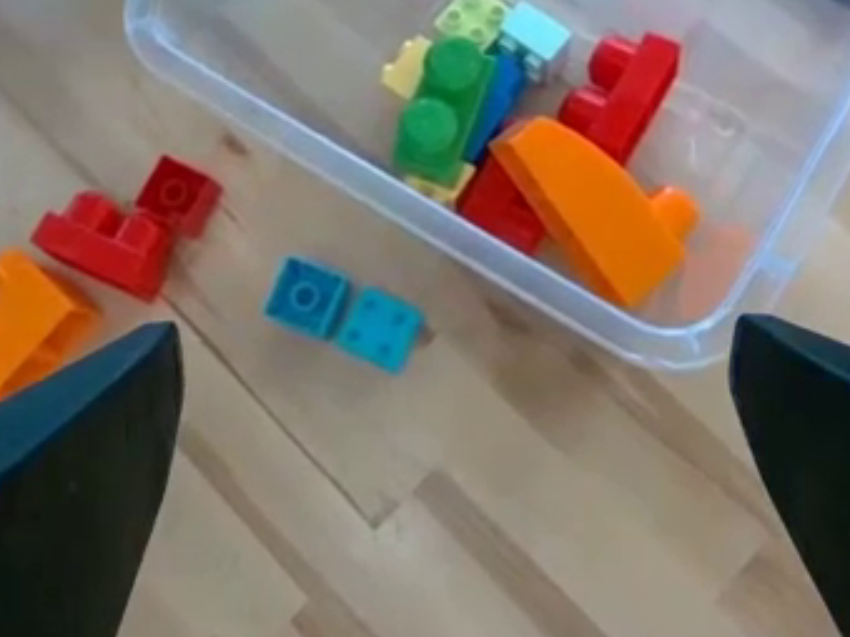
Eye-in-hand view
- Sweeping a vertical line from the image's left edge toward its right, would it reach the orange block at pixel (x=38, y=319) before the red block at pixel (x=179, y=196)?
- Yes.
- If I poke the orange block at pixel (x=38, y=319) on its left side, will it slide toward the centre of the photo?
- Yes.
- If the pale yellow block at pixel (x=399, y=76) stays put and the red block at pixel (x=179, y=196) is nudged so they separate, which way is the red block at pixel (x=179, y=196) nudged, left or right, as the camera sees it?
- Left.
